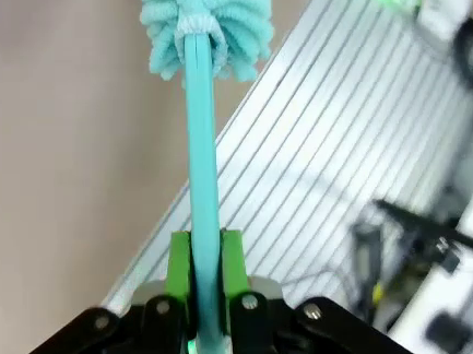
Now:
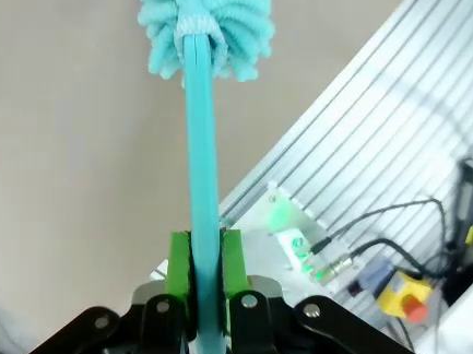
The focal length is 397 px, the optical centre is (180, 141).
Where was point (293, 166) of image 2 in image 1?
hidden
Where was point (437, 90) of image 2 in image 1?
[312, 168]
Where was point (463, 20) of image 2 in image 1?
[333, 94]
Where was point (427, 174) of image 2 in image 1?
[317, 246]
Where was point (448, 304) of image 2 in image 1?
out of view
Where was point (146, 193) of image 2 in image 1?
[31, 311]
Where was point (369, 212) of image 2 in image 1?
hidden
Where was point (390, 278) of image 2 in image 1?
hidden
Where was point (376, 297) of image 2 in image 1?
out of view
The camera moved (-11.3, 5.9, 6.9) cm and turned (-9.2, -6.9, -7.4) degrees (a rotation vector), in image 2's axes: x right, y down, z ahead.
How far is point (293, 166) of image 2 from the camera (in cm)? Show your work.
In image 1: hidden, so can't triangulate
Depth: about 55.3 cm
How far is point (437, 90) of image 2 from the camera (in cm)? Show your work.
In image 1: (312, 168)
Lens distortion: too large to triangulate
Depth: about 53.0 cm
